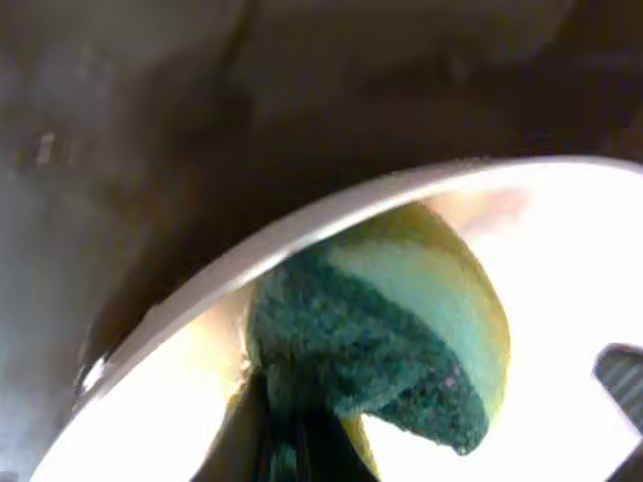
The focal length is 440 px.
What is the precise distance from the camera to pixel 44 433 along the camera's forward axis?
0.282ft

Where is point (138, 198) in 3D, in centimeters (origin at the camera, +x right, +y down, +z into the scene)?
(-3.1, -0.7, 7.0)

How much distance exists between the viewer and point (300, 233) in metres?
0.078

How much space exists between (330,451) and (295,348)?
2.1cm

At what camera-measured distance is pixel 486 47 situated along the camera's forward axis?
0.084m

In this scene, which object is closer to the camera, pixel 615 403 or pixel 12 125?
pixel 12 125

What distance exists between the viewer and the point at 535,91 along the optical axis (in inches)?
3.68

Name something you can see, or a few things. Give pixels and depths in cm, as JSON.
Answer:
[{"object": "yellow-green sponge", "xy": [395, 334], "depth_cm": 8.1}]

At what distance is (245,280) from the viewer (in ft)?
0.252

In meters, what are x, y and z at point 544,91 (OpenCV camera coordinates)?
(0.047, -0.031, 0.095)

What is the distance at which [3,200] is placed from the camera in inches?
2.43

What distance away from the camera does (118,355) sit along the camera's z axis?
0.082 m

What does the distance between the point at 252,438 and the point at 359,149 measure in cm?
5.4

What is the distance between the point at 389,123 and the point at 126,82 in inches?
1.83

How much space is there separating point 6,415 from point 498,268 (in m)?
0.113

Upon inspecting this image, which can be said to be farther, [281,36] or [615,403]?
[615,403]

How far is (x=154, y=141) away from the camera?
6.7 centimetres

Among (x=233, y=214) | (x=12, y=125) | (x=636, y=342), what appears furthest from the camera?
(x=636, y=342)
